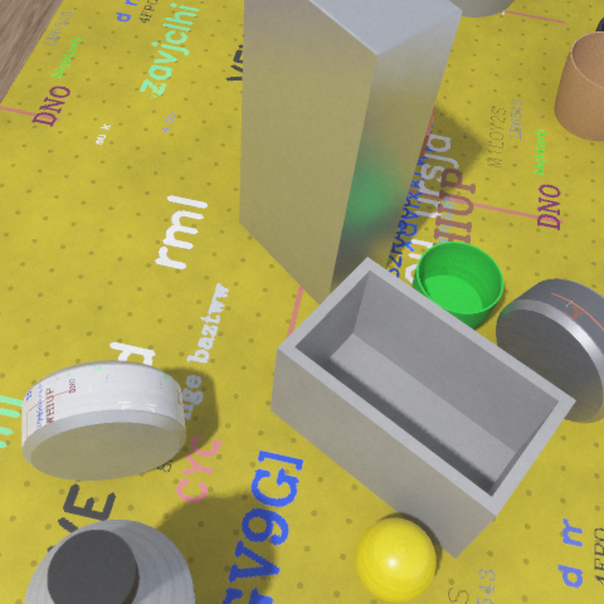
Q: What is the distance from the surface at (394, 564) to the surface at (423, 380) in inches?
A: about 5.0 in
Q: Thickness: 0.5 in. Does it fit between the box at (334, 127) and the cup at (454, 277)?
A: yes
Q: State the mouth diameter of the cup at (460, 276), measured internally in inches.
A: about 2.1 in
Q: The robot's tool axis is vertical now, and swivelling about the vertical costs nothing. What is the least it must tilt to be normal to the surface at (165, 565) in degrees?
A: about 57°
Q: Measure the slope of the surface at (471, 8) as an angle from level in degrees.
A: about 90°
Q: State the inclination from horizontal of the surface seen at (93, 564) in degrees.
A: about 0°
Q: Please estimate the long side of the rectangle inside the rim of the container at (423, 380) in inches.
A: about 4.9 in
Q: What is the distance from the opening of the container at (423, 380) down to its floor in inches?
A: about 2.8 in
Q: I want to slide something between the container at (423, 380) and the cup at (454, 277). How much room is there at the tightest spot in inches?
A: about 1.0 in
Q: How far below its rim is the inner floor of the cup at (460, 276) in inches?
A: about 1.3 in
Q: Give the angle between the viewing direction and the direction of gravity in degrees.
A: about 33°
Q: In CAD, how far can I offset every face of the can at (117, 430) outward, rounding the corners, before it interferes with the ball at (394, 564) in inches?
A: about 4.2 in
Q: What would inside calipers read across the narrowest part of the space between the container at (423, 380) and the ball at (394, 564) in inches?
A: about 0.3 in
